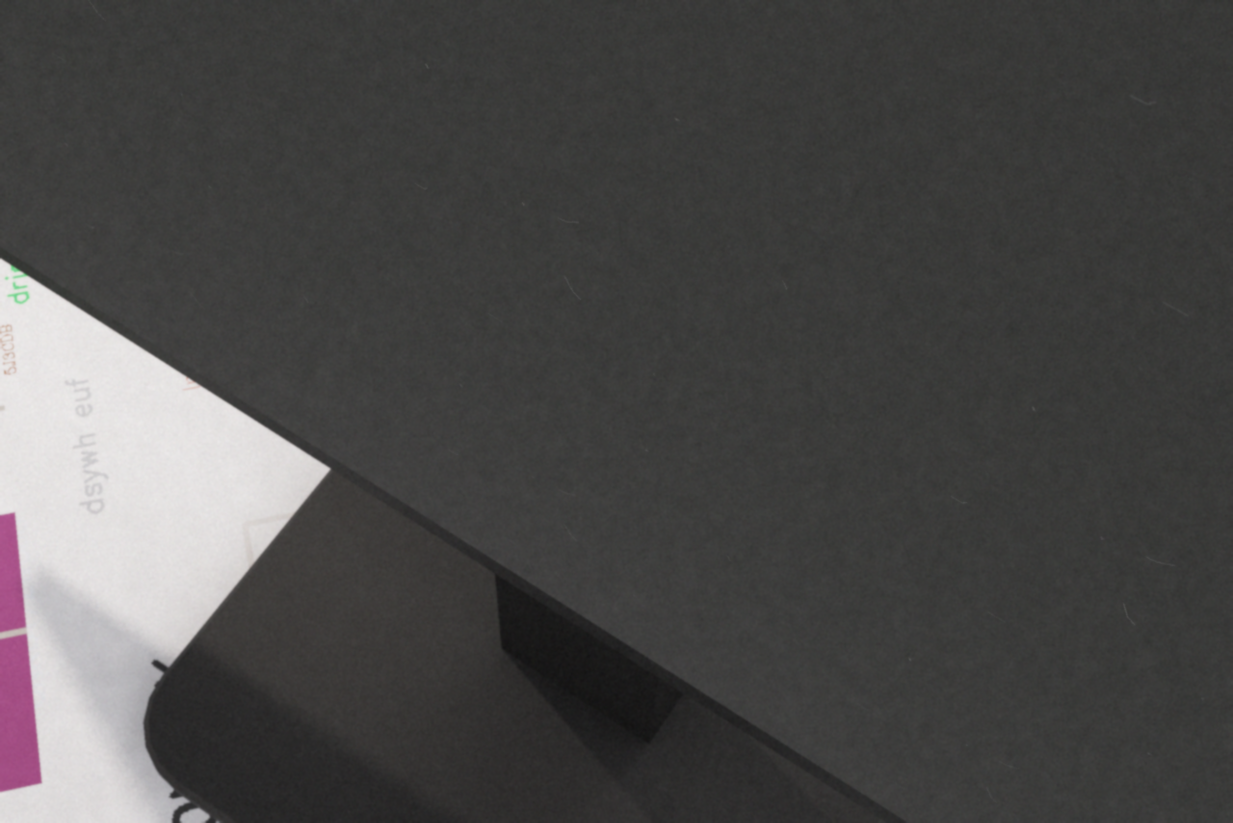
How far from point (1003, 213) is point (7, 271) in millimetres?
484

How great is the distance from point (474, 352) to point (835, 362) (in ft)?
0.345

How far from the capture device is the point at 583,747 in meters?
0.567

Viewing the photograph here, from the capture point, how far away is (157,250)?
0.447 metres

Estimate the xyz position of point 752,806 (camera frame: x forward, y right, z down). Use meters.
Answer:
(0.560, 0.041, 0.119)

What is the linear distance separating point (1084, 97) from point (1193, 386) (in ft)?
0.168

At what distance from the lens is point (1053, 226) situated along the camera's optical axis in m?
0.240

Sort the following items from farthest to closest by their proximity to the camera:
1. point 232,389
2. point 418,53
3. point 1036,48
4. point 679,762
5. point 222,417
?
point 222,417
point 679,762
point 232,389
point 418,53
point 1036,48

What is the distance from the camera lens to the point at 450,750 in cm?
56.5

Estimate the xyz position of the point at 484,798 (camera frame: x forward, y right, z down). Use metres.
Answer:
(0.559, -0.040, 0.116)

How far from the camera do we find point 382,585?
58.9cm

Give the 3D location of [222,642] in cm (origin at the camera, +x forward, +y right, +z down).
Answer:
(57.9, -12.3, 7.2)

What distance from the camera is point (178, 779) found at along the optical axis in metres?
0.559

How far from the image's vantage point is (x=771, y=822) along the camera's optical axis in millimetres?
558

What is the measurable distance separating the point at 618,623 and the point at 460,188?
6.52 inches

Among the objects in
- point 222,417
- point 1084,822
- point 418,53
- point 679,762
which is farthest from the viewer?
point 222,417

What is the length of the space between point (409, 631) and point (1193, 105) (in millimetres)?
409

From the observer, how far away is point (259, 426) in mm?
625

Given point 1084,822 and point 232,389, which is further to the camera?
point 232,389

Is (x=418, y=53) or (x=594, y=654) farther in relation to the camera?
(x=594, y=654)

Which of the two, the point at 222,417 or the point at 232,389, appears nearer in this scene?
the point at 232,389

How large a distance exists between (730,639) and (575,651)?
119 mm

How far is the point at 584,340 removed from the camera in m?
0.348
